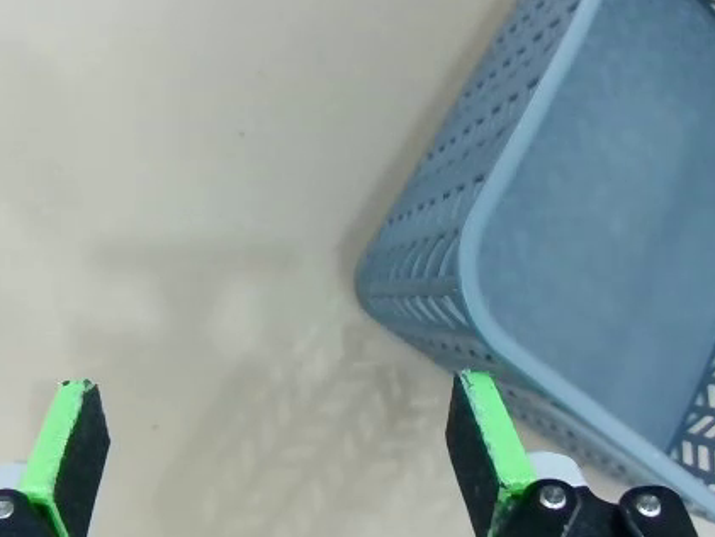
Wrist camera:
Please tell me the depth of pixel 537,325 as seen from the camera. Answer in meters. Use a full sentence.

From the viewpoint of this photo, pixel 537,325 is 0.278 m away.

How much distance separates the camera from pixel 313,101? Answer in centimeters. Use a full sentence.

Pixel 313,101 lies at roughly 25.6 cm from the camera.

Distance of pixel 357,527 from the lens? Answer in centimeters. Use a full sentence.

Pixel 357,527 sits 25.3 cm from the camera.

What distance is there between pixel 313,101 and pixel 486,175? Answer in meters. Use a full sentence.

distance from pixel 313,101 to pixel 486,175 is roughly 0.132 m

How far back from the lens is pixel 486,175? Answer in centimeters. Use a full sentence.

Along the camera's viewing axis, pixel 486,175 is 14.4 cm out.

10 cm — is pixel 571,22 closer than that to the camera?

No.

